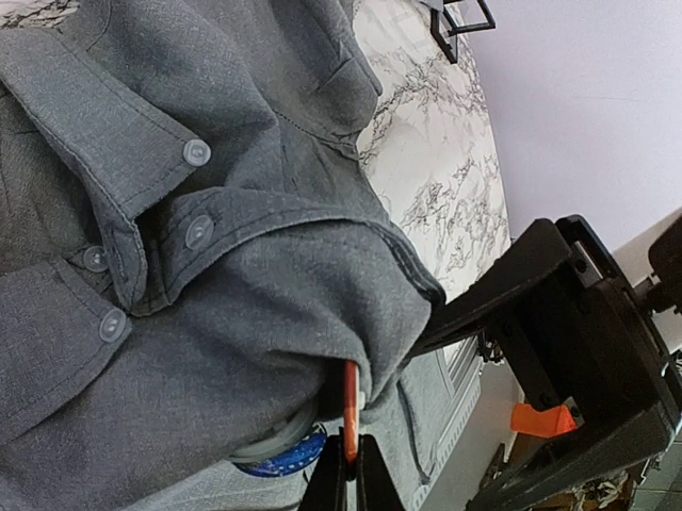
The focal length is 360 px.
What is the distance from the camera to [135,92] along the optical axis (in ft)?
0.418

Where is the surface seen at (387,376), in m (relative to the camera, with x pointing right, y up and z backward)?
(0.011, -0.031, -0.095)

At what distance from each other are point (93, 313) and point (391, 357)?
0.102 meters

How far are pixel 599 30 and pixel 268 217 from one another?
0.694 metres

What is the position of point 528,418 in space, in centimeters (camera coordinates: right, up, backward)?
(44.4, -38.6, -75.5)

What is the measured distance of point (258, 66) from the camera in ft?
0.621

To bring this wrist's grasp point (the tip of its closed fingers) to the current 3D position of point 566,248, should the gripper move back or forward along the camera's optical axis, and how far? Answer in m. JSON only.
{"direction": "forward", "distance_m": 0.026}

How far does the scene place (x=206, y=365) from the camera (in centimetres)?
10.1

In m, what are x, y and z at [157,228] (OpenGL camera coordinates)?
(-0.073, 0.013, -0.124)

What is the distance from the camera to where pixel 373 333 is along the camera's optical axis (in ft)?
0.303

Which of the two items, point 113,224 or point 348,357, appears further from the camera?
point 113,224

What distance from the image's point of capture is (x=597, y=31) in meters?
0.435

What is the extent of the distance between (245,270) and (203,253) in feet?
0.057

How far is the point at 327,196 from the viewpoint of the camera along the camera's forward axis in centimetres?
23.3

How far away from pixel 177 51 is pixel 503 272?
15.6 cm

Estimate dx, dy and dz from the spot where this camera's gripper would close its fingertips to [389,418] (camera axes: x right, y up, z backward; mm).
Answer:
(37, -90, -213)

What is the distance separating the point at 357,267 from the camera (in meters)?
0.095

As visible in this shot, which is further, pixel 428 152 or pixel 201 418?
pixel 428 152

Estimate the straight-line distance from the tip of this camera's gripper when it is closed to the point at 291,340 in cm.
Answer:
3.7

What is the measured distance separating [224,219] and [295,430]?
0.071m

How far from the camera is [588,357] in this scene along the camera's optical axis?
124 millimetres

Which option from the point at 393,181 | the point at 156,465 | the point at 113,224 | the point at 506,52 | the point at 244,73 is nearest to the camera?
the point at 156,465

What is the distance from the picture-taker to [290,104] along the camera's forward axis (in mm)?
211

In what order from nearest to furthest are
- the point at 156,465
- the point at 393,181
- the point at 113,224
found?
the point at 156,465, the point at 113,224, the point at 393,181

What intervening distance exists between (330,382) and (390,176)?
0.803ft

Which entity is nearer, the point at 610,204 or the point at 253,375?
the point at 253,375

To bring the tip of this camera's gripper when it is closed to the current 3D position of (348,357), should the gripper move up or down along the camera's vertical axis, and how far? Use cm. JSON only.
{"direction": "up", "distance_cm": 2.9}
